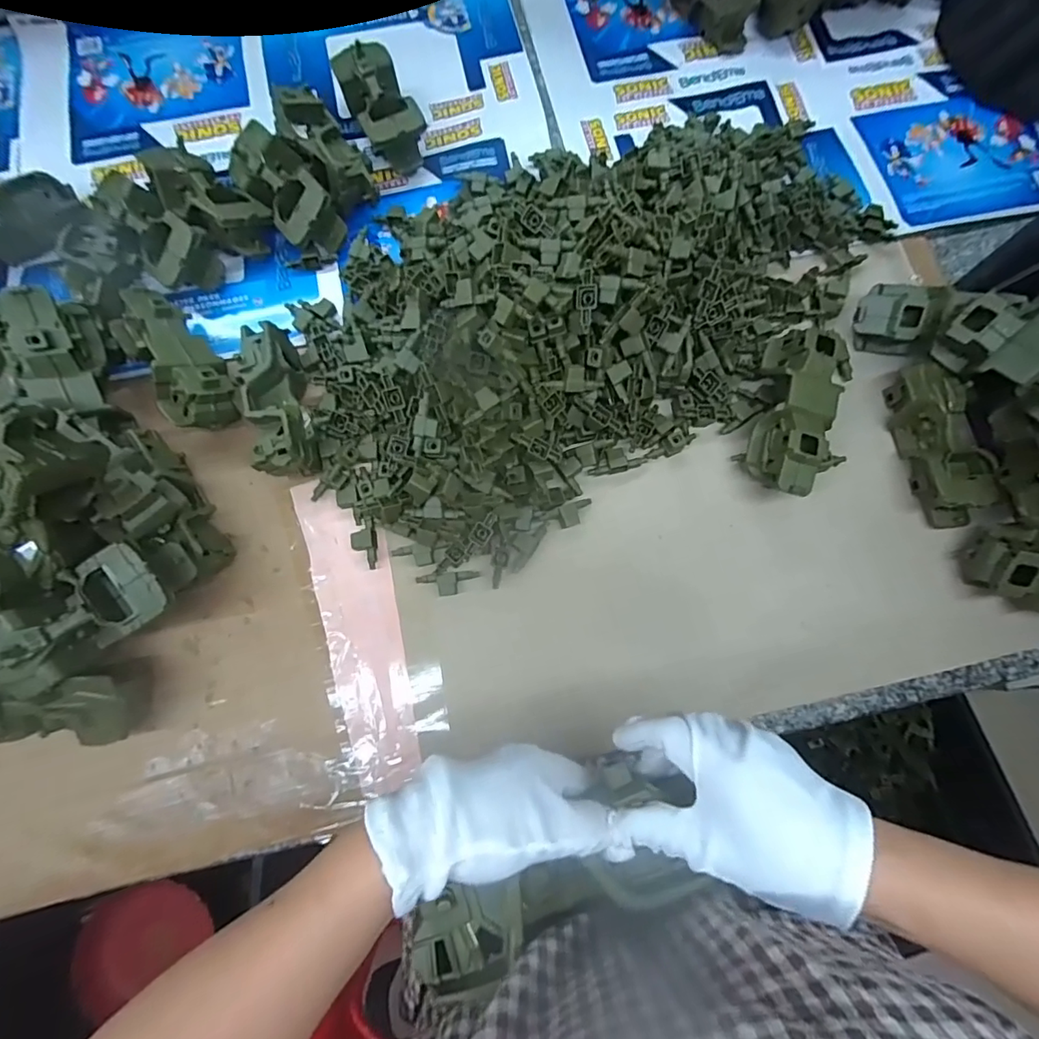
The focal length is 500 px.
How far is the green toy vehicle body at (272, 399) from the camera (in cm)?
57.4
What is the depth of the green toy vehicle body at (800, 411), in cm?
57.0
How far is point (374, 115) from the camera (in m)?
0.620
